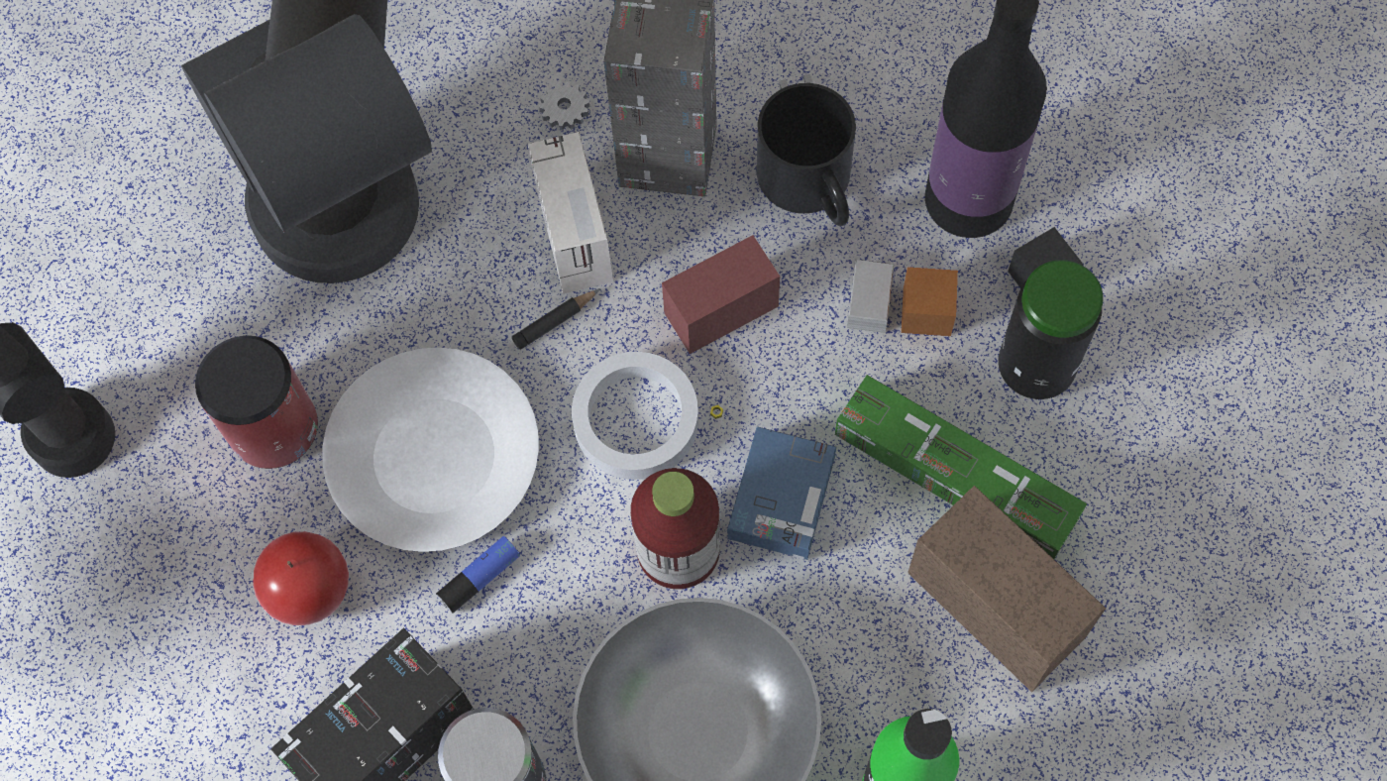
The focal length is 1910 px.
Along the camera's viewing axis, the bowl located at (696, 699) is 1.47 m out.
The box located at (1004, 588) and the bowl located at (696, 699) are 0.25 m apart.
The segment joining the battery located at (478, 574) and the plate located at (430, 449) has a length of 0.12 m.
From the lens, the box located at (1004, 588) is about 1.41 m away.
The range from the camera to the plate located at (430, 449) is 1.55 m.
